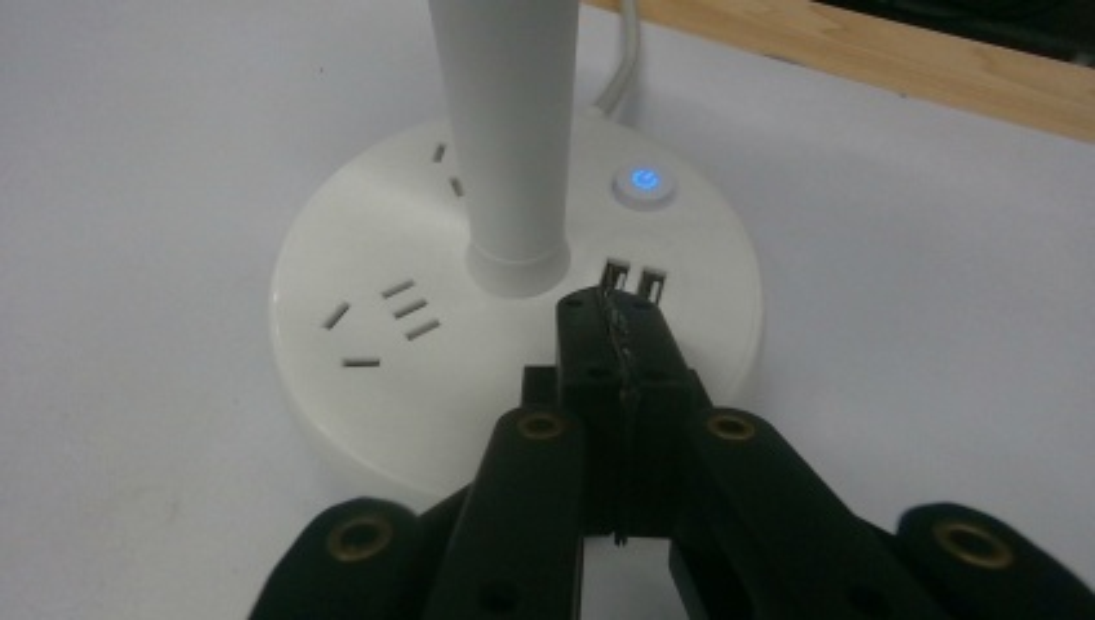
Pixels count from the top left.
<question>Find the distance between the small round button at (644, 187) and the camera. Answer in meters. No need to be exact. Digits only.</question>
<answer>0.15</answer>
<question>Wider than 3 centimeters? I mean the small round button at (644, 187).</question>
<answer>no</answer>
